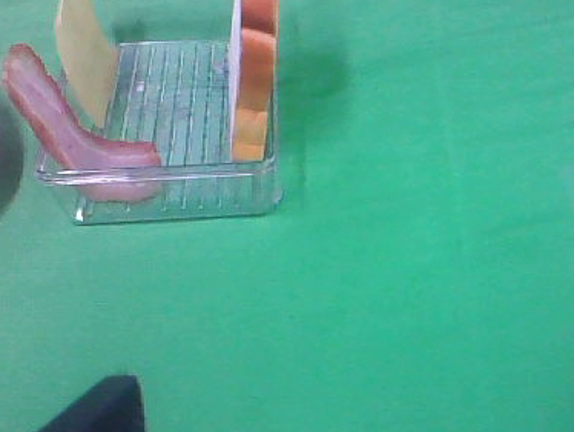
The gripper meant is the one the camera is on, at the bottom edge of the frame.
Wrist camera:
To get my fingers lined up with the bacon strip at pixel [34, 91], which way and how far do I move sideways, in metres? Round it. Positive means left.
0.17
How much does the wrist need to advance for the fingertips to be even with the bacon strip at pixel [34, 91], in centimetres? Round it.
33
